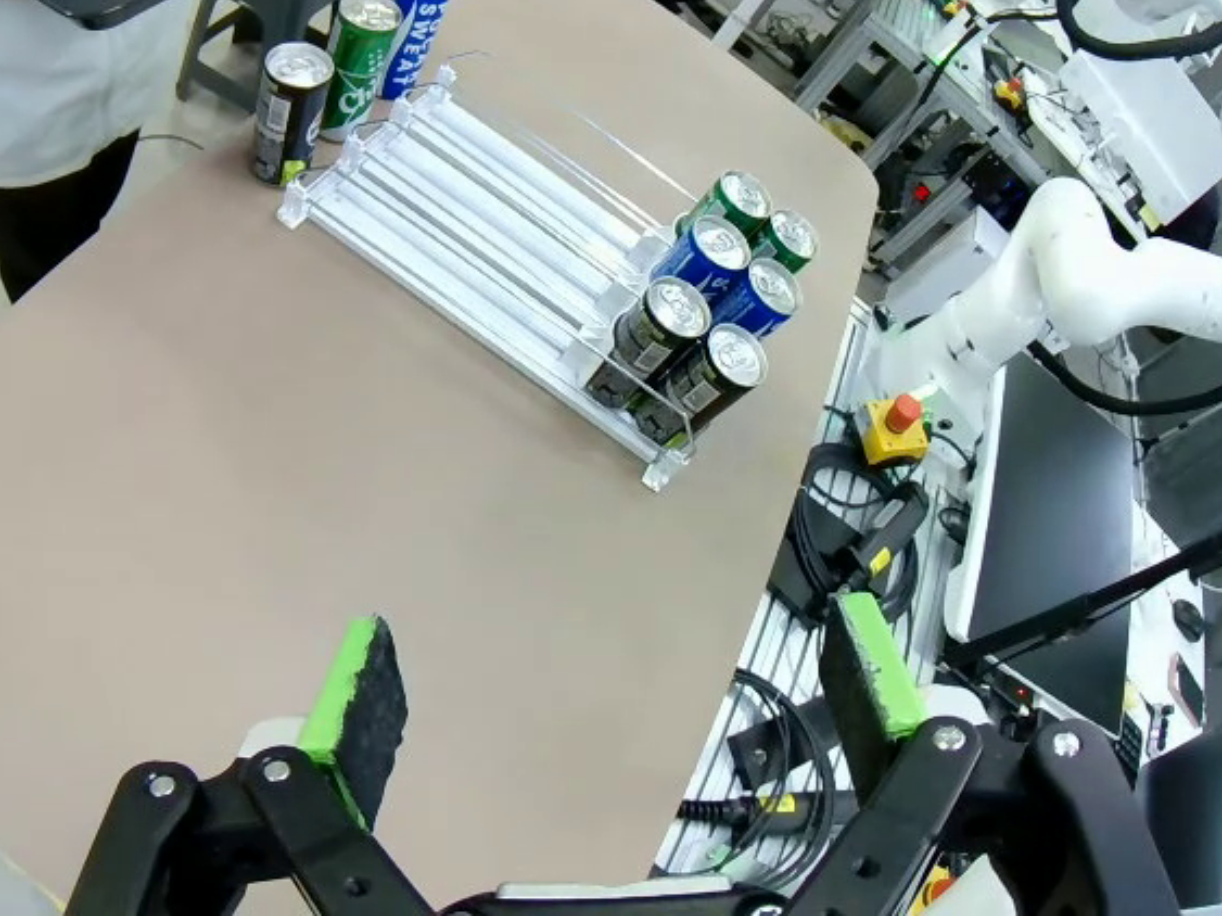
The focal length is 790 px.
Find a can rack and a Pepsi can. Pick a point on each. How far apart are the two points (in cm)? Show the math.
Can rack: pixel (448, 194), depth ~ 67.2 cm
Pepsi can: pixel (708, 255), depth ~ 56.7 cm
Gap in the image plane ~ 22.0 cm
Depth gap = 67.2 - 56.7 = 10.5 cm
Distance = sqrt(gap in the image plane**2 + depth gap**2) = sqrt(22.0**2 + 10.5**2) = 24.4 cm
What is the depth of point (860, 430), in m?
0.956
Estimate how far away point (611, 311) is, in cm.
68.3
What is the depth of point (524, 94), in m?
0.792
